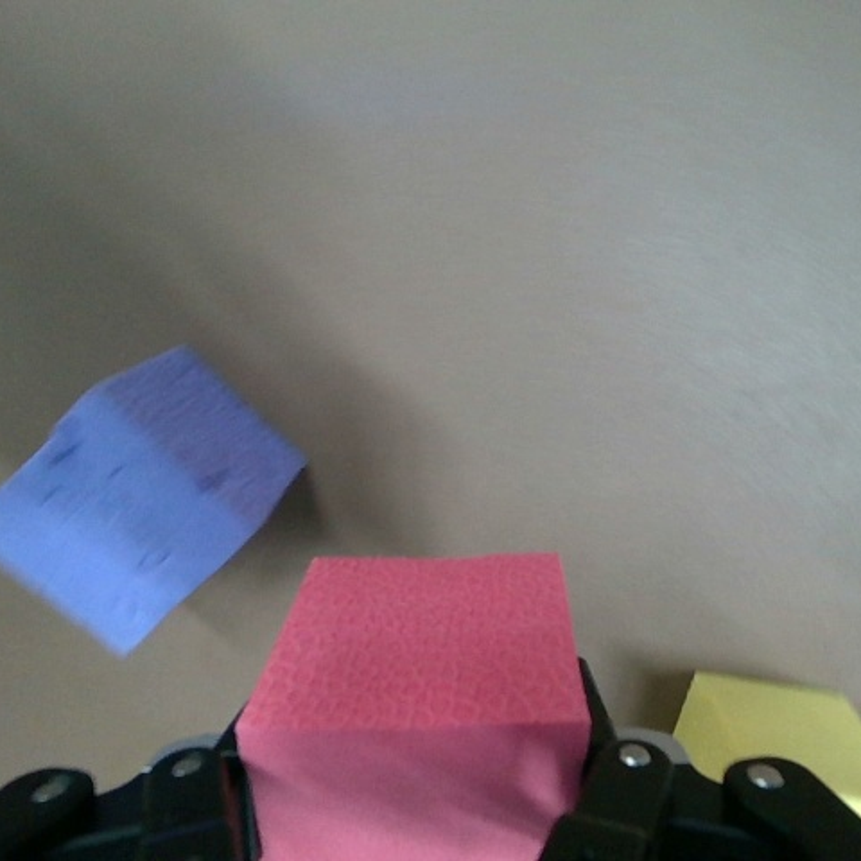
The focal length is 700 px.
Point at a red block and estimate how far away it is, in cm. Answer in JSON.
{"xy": [420, 689], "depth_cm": 12.2}
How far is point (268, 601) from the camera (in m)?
0.269
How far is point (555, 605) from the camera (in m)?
0.147
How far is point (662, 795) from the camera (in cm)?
10.4
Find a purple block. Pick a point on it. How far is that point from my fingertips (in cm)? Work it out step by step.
Where the fingertips would meet: pixel (430, 686), depth ≈ 16.4 cm
Purple block: pixel (140, 490), depth ≈ 18.7 cm
Forward = object depth − fingertip depth = 18.7 − 16.4 = 2.3 cm
Right of the fingertips ≈ -8.0 cm
Down from the fingertips ≈ -4.4 cm
Distance = √(forward² + right² + down²) = √(2.3² + (-8.0)² + (-4.4)²) = 9.4 cm
